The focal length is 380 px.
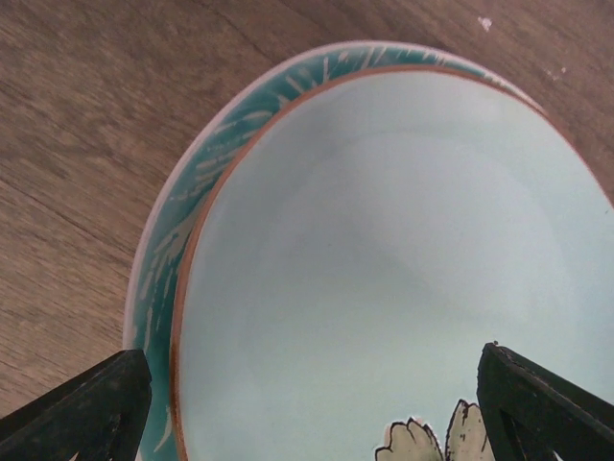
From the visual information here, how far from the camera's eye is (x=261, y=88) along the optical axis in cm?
12.1

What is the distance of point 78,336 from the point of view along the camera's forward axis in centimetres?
15.4

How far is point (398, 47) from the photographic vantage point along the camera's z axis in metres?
0.144

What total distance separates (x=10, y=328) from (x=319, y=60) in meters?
0.158

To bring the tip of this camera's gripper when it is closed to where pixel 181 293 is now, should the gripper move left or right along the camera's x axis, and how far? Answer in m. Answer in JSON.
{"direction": "left", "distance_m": 0.037}

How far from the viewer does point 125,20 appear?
17.3cm

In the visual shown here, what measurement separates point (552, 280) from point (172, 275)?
15.6 cm

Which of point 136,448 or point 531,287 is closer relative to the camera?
point 136,448

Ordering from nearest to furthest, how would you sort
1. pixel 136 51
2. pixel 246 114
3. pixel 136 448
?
1. pixel 136 448
2. pixel 246 114
3. pixel 136 51

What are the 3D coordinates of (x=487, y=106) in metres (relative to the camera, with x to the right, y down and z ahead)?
(0.072, -0.052, 0.152)

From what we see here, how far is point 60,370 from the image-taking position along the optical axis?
0.152m

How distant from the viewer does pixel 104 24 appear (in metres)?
0.171

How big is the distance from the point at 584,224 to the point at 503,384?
0.393 feet

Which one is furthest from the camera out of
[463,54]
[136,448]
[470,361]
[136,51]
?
[463,54]

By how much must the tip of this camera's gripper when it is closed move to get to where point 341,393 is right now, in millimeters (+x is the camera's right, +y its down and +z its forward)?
(10, 19, 32)

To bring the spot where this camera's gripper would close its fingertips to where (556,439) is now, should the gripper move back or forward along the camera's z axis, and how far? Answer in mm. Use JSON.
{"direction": "back", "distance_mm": 30}

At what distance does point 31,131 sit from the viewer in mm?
158

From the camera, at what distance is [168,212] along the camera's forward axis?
107 millimetres

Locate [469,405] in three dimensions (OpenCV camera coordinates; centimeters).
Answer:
(6.0, 6.5, 14.2)

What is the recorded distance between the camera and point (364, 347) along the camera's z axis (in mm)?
133

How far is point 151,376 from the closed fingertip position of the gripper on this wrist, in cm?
4.4

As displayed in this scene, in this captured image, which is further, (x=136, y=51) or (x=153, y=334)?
(x=136, y=51)

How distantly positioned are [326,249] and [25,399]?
0.439 feet

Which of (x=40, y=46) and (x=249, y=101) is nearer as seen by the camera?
(x=249, y=101)

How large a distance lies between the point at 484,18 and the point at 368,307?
0.206m

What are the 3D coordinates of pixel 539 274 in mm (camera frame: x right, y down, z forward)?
(99, 17, 162)

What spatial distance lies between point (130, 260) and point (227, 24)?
124mm
